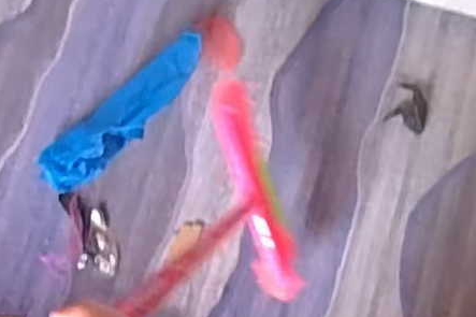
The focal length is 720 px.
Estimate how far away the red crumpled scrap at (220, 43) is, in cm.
133.3
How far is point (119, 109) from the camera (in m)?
1.209
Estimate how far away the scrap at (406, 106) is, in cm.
132.2
